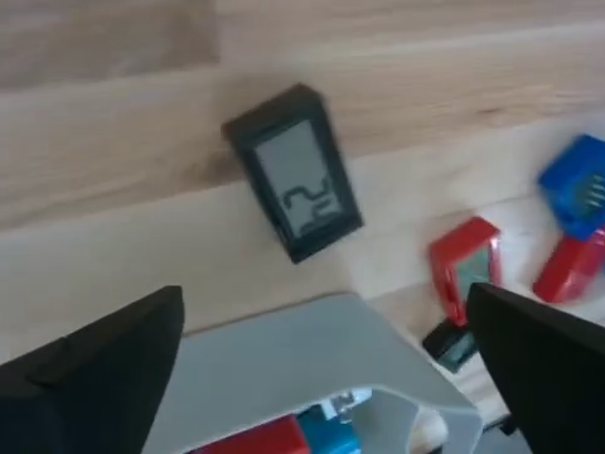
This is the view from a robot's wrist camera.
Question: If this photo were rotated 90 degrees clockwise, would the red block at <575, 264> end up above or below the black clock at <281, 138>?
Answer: below

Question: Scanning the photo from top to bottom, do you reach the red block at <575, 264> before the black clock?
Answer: no

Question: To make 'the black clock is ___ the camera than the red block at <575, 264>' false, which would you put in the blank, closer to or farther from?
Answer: farther from

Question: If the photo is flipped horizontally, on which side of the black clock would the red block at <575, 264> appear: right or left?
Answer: left

